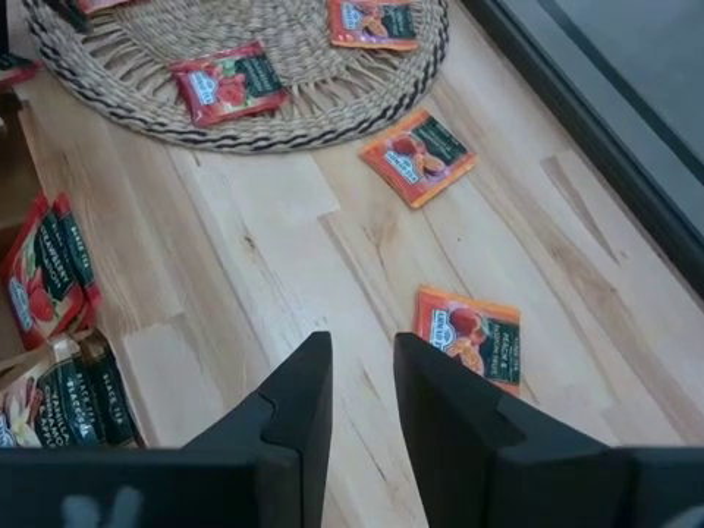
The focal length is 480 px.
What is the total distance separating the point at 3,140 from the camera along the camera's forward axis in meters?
0.289

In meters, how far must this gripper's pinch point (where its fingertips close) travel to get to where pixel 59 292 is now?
0.197

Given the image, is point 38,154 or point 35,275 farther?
point 38,154

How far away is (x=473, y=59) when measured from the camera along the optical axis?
0.448 m

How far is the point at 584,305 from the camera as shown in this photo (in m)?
0.364

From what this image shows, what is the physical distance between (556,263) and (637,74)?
6.441ft

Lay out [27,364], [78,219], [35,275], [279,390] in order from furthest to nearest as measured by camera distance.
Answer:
[78,219] → [35,275] → [27,364] → [279,390]

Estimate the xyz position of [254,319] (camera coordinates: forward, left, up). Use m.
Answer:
(0.306, 0.063, -0.036)

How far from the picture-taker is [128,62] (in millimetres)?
361

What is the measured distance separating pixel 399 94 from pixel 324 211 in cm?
13.3

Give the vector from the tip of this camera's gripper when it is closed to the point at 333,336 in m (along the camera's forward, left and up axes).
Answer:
(0.203, 0.016, -0.028)

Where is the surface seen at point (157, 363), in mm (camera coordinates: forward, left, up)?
(281, 118, -60)

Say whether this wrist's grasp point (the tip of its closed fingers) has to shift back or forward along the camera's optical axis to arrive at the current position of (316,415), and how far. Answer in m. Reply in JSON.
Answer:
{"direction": "back", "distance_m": 0.040}

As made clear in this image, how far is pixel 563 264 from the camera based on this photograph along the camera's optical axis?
376 millimetres

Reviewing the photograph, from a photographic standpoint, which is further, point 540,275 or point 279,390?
point 540,275

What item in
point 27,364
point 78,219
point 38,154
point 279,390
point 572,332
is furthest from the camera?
point 572,332

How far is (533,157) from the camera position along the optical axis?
1.359 feet

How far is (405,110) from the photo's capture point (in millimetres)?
403

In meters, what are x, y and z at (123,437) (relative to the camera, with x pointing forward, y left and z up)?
(0.203, 0.101, -0.077)

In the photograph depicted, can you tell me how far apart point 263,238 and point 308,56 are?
0.566ft

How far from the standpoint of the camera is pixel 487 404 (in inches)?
2.86

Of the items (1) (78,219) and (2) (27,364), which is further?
(1) (78,219)

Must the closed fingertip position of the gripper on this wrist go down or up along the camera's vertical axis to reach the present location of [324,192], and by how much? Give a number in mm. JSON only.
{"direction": "up", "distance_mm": 72}

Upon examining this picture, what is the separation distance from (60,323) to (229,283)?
104 millimetres

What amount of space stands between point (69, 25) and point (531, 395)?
440mm

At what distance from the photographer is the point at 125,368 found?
276 mm

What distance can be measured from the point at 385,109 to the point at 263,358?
22.6 cm
